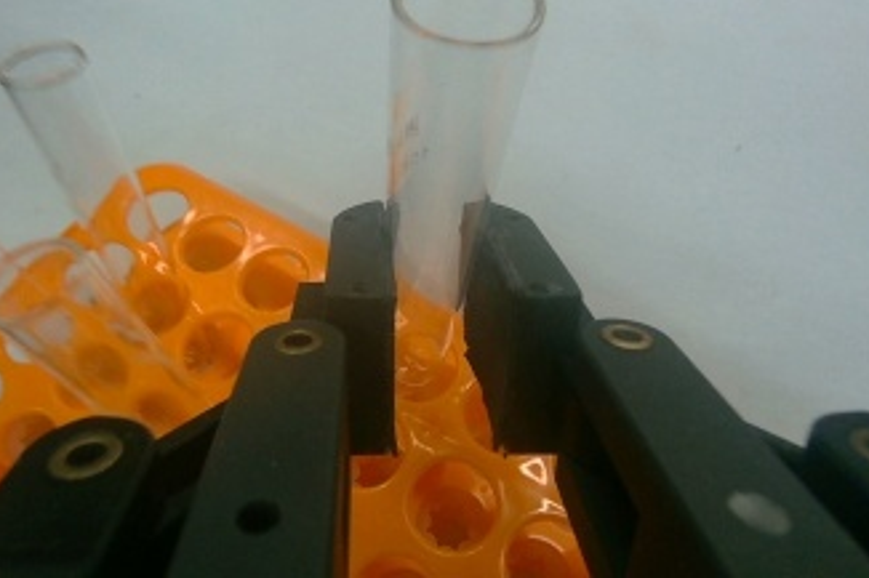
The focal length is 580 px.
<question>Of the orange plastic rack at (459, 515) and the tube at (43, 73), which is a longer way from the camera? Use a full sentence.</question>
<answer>Between the orange plastic rack at (459, 515) and the tube at (43, 73), the one lying at greater depth is the orange plastic rack.</answer>
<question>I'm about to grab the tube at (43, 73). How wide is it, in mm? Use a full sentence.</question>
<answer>The tube at (43, 73) is roughly 15 millimetres across.</answer>
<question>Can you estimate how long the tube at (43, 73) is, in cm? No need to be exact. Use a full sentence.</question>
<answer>The longest measurement of the tube at (43, 73) is around 7 centimetres.</answer>
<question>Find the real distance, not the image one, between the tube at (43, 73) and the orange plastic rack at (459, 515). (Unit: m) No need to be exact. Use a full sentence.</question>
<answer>The real-world distance between the tube at (43, 73) and the orange plastic rack at (459, 515) is approximately 0.12 metres.</answer>
